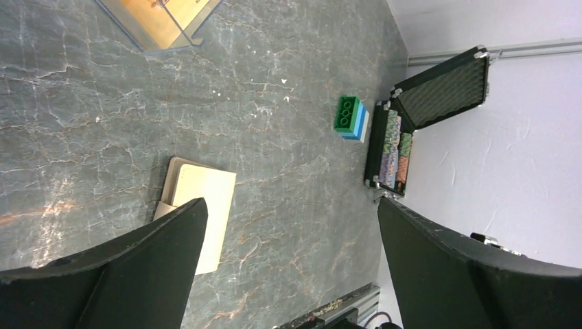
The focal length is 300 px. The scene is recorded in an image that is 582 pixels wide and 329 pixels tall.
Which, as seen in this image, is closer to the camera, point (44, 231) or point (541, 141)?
point (44, 231)

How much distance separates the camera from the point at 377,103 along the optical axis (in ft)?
2.346

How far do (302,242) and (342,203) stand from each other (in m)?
0.155

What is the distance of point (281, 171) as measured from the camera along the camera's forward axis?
0.418m

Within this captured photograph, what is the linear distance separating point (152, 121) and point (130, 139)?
0.95 inches

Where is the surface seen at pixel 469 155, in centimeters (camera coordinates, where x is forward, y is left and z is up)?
(83.9, -49.3, 2.9)

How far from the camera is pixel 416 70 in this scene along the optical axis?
91.7 cm

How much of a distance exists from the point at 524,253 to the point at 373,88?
0.557 m

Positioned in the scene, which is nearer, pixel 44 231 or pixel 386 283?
pixel 44 231

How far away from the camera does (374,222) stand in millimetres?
793

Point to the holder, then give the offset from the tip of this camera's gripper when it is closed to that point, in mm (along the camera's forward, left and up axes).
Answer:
(214, 212), offset (150, 80, -29)

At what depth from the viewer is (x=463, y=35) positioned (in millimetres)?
805

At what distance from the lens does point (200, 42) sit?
28.7 centimetres

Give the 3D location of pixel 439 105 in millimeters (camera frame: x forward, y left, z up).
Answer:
(807, -392, 164)

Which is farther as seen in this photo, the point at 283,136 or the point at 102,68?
the point at 283,136

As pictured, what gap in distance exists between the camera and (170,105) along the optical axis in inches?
10.48

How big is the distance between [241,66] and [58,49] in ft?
0.567

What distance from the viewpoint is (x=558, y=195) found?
28.23 inches
